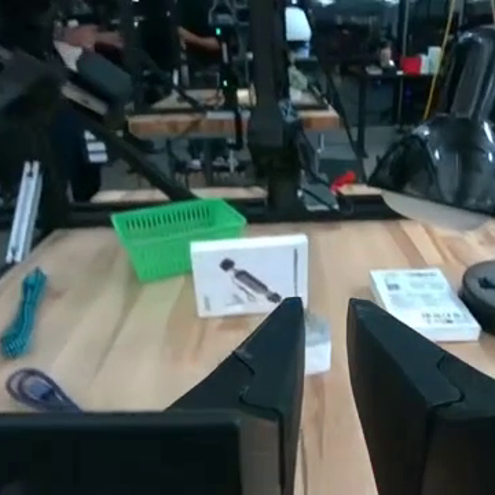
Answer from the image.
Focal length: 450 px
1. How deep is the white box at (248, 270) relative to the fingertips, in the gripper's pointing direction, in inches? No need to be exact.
13 inches
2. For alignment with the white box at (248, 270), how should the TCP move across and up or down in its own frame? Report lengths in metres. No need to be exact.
Left 0.05 metres, then down 0.13 metres
